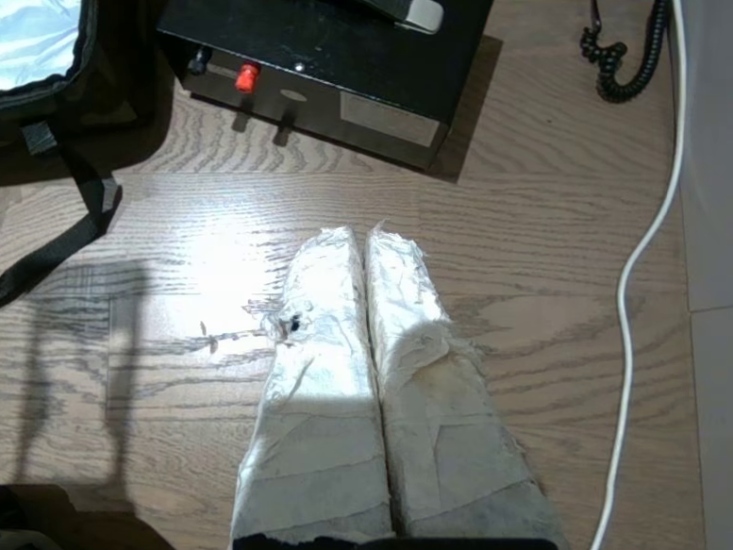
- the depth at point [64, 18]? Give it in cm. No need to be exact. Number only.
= 66
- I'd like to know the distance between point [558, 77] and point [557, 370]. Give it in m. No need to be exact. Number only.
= 0.31
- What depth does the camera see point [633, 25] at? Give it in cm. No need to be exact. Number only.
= 69
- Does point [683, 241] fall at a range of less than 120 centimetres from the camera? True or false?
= true
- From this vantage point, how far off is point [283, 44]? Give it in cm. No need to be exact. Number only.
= 52
